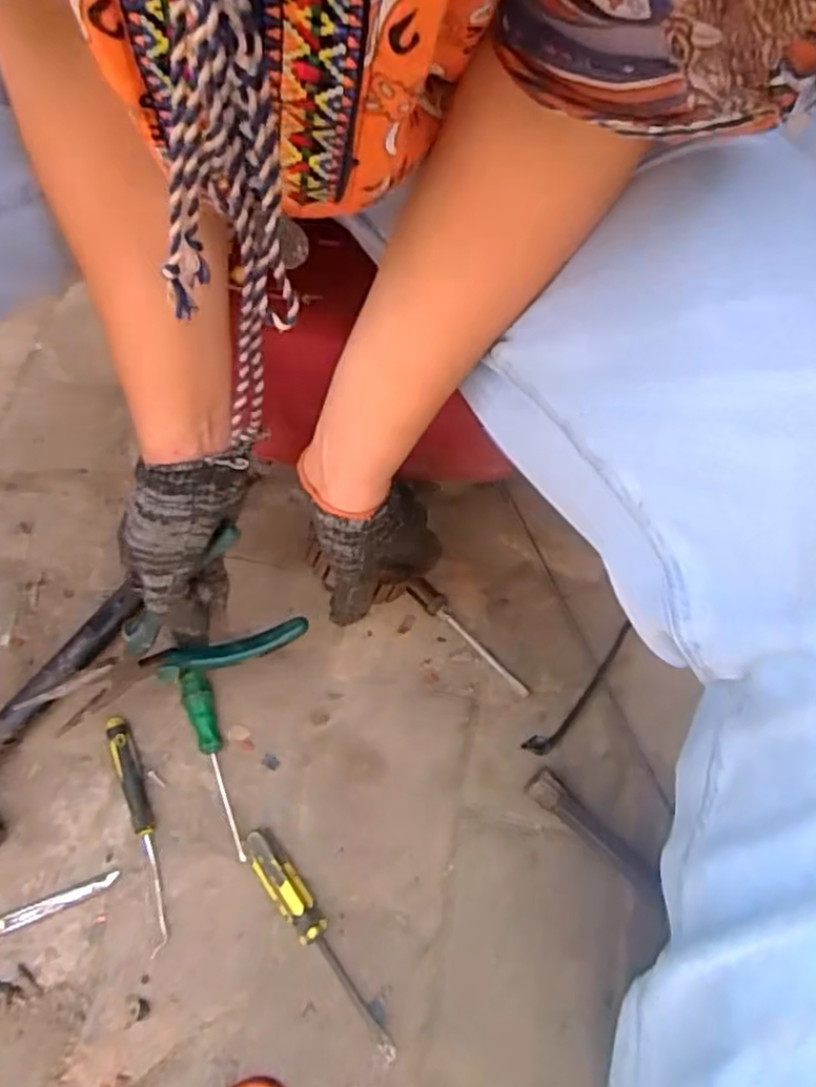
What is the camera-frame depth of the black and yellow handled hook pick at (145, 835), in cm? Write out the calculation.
Opposite edges: (117, 716), (167, 942)
Real span parallel to the image plane ~ 16.8 cm
Span in pixels = sqrt((167 - 117)**2 + (942 - 716)**2) = 231 px
Focal length ~ 740 px
Depth = focal length * real span / span in pixels = 740 * 16.8 / 231 = 53.8 cm
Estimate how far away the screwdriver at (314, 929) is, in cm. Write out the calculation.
Opposite edges: (250, 833), (396, 1053)
Real span parallel to the image plane ~ 17.9 cm
Span in pixels = sqrt((396 - 250)**2 + (1053 - 833)**2) = 264 px
Depth = focal length * real span / span in pixels = 740 * 17.9 / 264 = 50.2 cm
